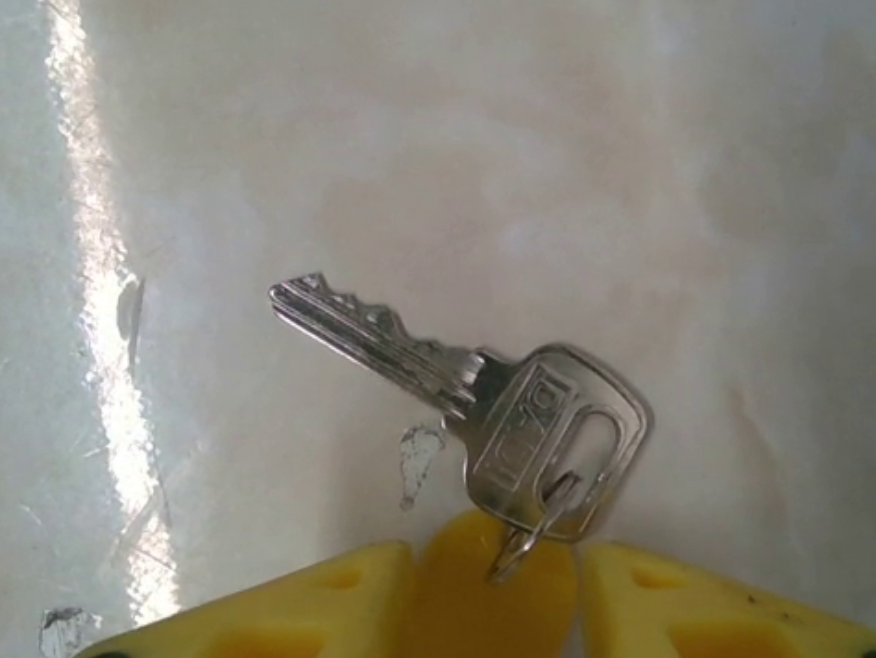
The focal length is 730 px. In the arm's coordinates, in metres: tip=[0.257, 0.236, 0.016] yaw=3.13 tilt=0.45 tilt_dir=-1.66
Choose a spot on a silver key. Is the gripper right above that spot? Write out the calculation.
Silver key: pixel (542, 416)
Where the gripper would land: (498, 563)
Offset right in the image ≈ 0.007 m
Offset up in the image ≈ 0.020 m
Image right, in the arm's axes = (cos(yaw), sin(yaw)) = (cos(3.13), sin(3.13)) = (-1.000, 0.012)
Image up, in the arm's axes = (-sin(yaw), cos(yaw)) = (-0.012, -1.000)
Move = offset right × image right + offset up × image up = 0.007 × (-1.000, 0.012) + 0.020 × (-0.012, -1.000) = (-0.007, -0.020) m
Goal = tip + move = (0.257, 0.236) + (-0.007, -0.020) = (0.250, 0.216) m
Length of the move = √((-0.007)² + (-0.020)²) = 0.021 m
Lined up (within 0.02 m)? 0.021 ≥ 0.02, so no
